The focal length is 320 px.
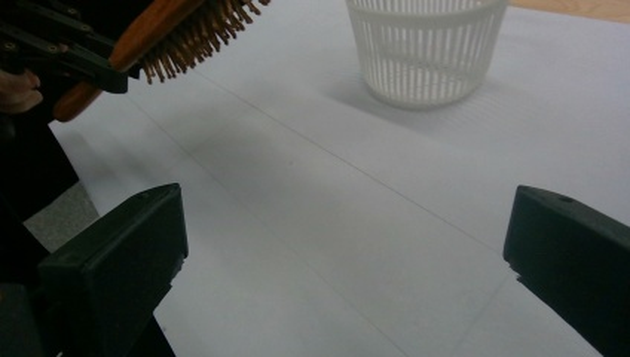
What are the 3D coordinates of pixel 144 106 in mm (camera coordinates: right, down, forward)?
(-233, -98, 441)

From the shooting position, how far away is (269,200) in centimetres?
29.3

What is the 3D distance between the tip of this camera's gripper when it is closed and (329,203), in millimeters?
165

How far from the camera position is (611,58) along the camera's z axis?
304mm

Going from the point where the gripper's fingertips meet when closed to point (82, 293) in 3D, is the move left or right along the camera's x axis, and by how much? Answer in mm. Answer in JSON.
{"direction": "left", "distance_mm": 48}

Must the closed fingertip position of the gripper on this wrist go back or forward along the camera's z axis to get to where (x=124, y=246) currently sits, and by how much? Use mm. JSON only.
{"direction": "back", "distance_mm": 49}

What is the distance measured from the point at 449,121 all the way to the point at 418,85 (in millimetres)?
45

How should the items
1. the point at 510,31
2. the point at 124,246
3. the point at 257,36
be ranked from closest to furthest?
the point at 124,246
the point at 510,31
the point at 257,36

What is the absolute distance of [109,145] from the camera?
405 mm

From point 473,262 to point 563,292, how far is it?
155mm

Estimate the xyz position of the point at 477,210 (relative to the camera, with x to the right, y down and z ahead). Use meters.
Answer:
(0.123, 0.024, 0.242)

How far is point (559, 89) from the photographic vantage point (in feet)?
0.968

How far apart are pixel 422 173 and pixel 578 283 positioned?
206mm

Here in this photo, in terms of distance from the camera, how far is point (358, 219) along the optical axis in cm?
26.0

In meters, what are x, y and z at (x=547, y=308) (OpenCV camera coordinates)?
(0.140, 0.079, 0.193)

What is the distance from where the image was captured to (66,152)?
1.355 ft

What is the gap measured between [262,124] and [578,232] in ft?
1.058

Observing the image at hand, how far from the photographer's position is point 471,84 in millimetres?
298

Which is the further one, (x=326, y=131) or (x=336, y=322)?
(x=326, y=131)

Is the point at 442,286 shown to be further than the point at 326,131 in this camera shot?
No

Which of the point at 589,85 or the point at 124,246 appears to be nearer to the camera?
the point at 124,246

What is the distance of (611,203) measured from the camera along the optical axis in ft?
0.729

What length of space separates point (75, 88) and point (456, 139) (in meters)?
0.331

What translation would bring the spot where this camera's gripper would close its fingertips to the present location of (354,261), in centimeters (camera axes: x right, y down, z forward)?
(2.1, 5.5, 12.7)

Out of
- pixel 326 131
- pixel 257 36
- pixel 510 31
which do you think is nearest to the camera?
pixel 326 131

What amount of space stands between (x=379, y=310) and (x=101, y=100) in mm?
489

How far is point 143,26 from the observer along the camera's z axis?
19.6 centimetres
